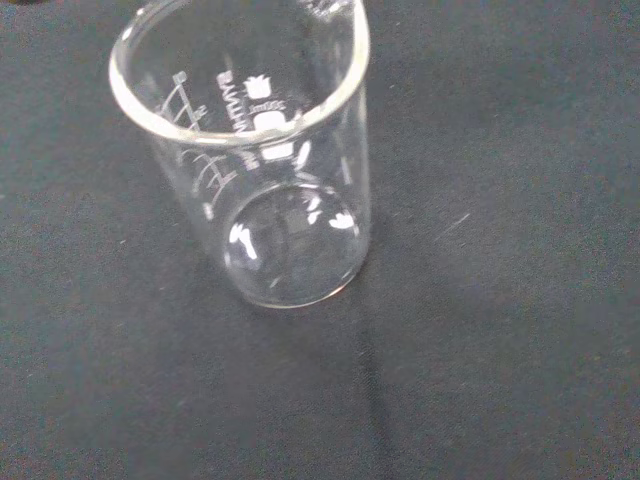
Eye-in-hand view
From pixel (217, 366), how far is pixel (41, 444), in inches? 2.8 in
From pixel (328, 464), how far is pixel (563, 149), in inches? 6.9 in
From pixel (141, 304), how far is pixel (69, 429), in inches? 2.2 in
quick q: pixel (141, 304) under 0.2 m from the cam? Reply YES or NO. NO
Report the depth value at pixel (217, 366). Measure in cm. 24.5 cm
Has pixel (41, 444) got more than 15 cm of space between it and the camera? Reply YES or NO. YES
